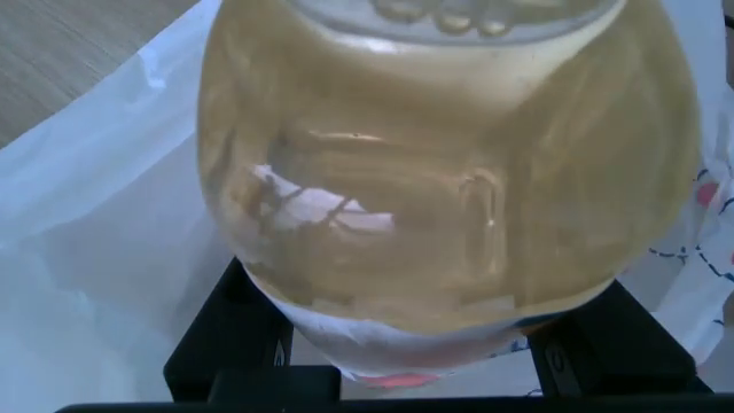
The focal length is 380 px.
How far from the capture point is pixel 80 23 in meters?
0.269

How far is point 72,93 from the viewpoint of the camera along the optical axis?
24.6cm

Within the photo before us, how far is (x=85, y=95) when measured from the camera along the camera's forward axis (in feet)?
0.804

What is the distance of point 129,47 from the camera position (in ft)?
0.859

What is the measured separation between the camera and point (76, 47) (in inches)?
10.26
